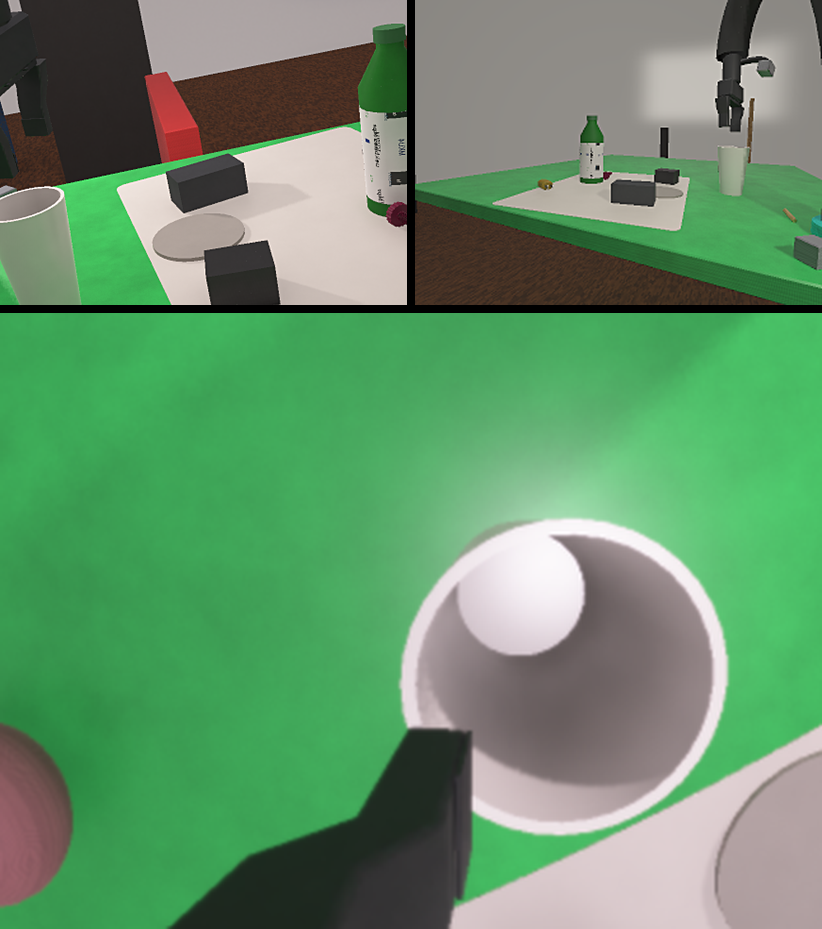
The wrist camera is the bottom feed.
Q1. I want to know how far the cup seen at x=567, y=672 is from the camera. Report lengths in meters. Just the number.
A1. 0.251

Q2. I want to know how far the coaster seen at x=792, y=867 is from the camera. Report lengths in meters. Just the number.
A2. 0.290

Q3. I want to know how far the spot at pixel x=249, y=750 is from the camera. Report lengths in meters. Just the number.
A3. 0.292

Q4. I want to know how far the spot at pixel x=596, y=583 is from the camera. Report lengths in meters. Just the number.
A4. 0.252

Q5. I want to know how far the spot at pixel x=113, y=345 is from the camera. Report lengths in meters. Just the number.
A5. 0.264

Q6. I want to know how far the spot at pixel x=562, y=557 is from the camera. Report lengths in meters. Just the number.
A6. 0.268

